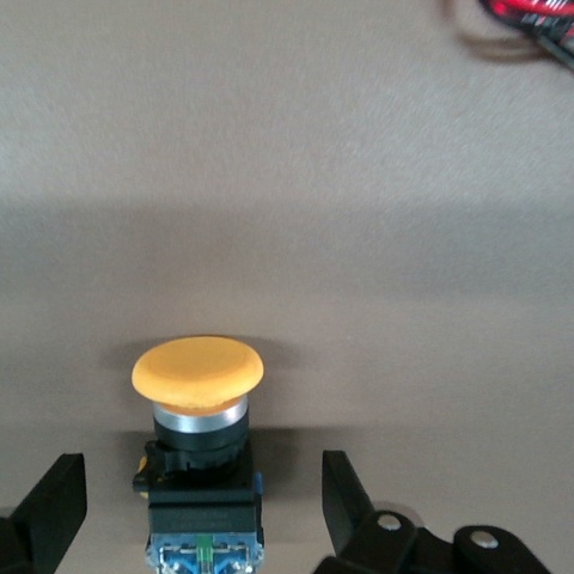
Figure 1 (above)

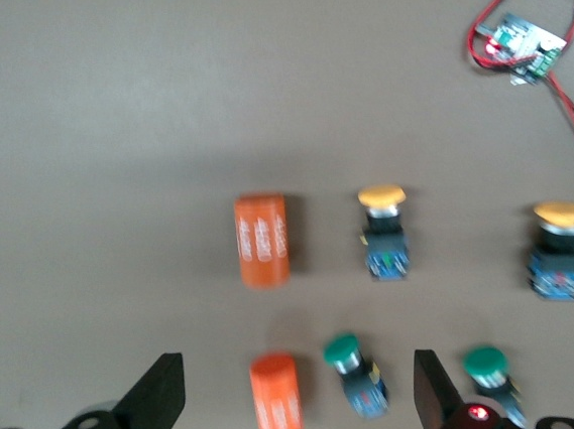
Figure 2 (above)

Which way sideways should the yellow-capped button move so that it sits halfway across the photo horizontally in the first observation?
right
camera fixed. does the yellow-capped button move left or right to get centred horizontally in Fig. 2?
left
